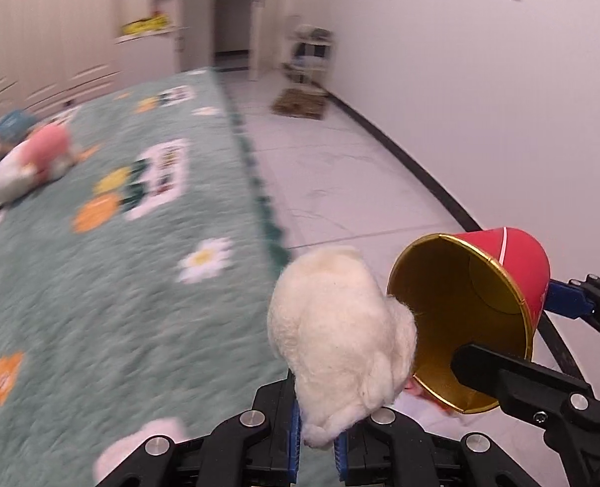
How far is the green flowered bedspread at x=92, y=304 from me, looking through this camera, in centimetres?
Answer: 31 cm
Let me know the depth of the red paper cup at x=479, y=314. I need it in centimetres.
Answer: 13 cm
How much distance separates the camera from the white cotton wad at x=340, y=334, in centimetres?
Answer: 8 cm
